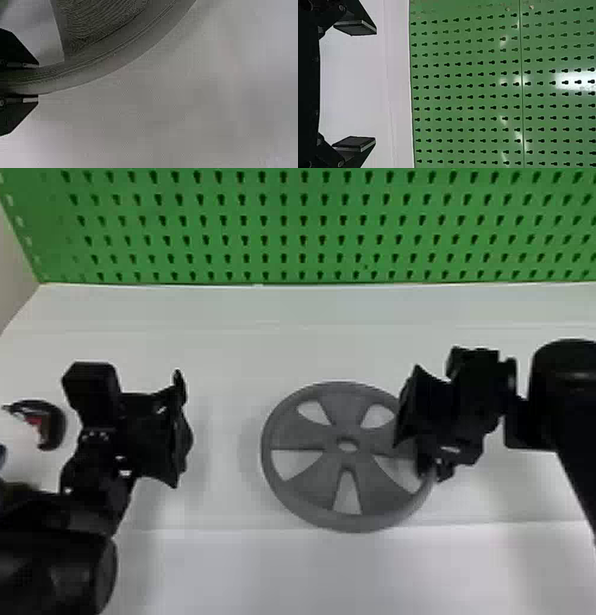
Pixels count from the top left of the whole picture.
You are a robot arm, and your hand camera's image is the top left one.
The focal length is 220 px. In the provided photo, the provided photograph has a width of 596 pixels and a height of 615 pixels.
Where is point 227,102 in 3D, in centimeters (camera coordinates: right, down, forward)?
(6.0, 1.5, 17.5)

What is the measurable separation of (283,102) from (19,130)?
209 mm

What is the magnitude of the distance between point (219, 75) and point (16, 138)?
0.170 meters

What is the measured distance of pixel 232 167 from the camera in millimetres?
173

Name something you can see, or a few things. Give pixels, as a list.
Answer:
- wheel (98,24)

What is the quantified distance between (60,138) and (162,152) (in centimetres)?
8.1

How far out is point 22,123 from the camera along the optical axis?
16.6 centimetres

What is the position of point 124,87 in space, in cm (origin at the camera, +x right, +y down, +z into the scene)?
(-2.0, 0.3, 17.2)

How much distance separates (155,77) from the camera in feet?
0.570

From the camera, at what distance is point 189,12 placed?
178 millimetres

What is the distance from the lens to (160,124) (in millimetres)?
172

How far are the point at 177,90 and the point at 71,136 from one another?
3.60 inches

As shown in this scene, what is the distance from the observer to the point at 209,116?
0.174m

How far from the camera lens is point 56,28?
0.538 ft

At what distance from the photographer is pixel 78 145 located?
0.168m
